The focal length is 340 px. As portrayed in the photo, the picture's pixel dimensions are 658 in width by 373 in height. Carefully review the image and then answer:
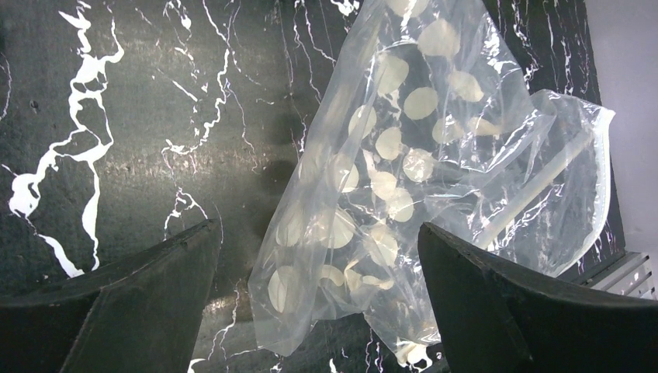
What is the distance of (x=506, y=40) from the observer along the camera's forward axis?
0.414 metres

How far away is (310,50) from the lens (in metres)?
0.256

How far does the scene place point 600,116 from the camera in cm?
22.5

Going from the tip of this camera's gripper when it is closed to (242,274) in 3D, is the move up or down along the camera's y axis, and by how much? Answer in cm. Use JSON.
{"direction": "down", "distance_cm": 3.6}

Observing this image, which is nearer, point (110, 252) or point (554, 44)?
point (110, 252)

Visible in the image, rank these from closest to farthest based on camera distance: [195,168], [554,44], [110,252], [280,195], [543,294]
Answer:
[543,294] < [110,252] < [195,168] < [280,195] < [554,44]

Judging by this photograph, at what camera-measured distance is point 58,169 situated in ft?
0.551

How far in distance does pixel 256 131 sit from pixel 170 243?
12.8 cm

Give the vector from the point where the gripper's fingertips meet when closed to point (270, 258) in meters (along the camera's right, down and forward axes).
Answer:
(-0.032, 0.028, 0.073)

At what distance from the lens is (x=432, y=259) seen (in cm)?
13.2

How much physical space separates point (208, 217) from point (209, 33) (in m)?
0.119

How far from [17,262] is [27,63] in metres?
0.098

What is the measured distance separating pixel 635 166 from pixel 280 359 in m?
0.689

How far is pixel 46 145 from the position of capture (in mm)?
166

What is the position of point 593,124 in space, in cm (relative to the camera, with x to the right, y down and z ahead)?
(18.2, -4.4, 22.3)

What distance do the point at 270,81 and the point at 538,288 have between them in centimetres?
20.7

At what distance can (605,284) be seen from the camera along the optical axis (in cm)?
50.5

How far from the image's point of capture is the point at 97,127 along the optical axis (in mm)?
179

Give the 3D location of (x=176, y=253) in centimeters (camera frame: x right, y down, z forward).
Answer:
(-4.7, 2.0, 10.6)

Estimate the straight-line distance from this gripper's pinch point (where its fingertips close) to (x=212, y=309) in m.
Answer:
0.099

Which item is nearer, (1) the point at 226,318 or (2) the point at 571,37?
(1) the point at 226,318

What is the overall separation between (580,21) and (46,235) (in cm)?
74.0

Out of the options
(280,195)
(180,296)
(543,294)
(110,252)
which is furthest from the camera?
(280,195)

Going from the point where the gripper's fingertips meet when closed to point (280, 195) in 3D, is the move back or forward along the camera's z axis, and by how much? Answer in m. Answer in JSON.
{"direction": "forward", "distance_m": 0.083}

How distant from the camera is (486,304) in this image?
8.9cm

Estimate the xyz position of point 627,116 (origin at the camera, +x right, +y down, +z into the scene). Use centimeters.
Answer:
(52.5, -12.6, 57.1)

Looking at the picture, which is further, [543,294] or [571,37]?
[571,37]
